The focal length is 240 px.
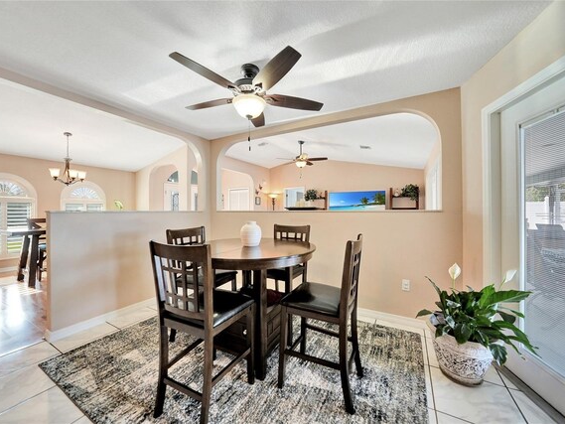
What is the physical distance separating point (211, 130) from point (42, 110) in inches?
93.6

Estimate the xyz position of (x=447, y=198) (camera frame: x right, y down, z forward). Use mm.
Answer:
(1600, -134, 2316)

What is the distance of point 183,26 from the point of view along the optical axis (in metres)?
1.50

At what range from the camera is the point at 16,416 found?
53.8 inches

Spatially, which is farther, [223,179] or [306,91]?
[223,179]

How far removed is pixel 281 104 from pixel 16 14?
171 centimetres

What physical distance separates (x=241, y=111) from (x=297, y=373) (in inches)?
79.3

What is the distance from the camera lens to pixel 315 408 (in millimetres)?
1435

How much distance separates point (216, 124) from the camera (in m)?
3.20

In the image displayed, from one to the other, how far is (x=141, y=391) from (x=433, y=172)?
524 cm

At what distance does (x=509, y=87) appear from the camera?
1.66 m

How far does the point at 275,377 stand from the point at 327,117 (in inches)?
106

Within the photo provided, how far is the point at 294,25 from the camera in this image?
150 cm

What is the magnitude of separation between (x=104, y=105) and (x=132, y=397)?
8.94ft

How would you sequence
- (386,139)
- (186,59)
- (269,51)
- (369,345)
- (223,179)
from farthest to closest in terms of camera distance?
1. (223,179)
2. (386,139)
3. (369,345)
4. (269,51)
5. (186,59)

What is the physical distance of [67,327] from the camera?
2.28 meters

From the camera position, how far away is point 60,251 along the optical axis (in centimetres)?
226

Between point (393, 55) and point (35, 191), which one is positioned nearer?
point (393, 55)

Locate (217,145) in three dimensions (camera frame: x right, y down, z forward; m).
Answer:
(-1.05, -1.08, 3.81)

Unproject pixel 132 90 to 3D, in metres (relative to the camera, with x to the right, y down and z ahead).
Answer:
(-1.47, -1.18, 2.29)

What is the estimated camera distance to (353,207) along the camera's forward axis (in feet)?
23.5

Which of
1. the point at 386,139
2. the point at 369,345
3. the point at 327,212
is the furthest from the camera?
the point at 386,139
